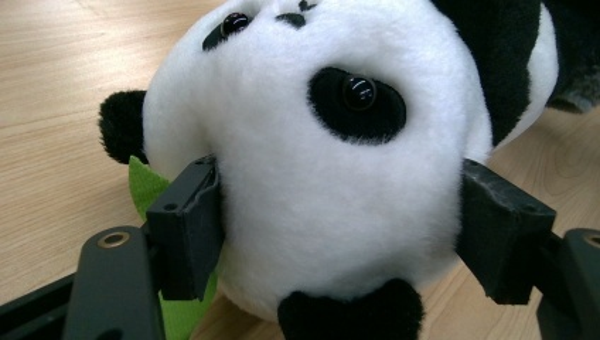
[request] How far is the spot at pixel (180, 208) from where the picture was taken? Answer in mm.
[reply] Around 65 mm.
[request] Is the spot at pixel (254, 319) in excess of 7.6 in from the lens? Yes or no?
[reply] No.
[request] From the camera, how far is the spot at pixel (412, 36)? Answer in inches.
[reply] Around 3.1 in.
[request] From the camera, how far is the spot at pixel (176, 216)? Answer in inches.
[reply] Around 2.5 in.
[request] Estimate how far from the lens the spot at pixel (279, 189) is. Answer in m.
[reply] Around 0.088 m.
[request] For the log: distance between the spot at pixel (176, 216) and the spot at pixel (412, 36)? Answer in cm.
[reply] Around 7.2 cm.
